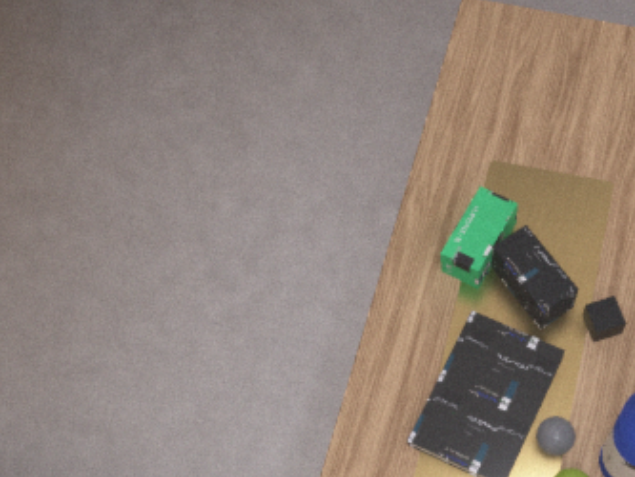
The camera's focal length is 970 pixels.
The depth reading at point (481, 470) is 1.35 m.
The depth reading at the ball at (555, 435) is 1.33 m.
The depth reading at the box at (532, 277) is 1.41 m.
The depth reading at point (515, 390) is 1.39 m.
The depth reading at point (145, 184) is 2.77 m.
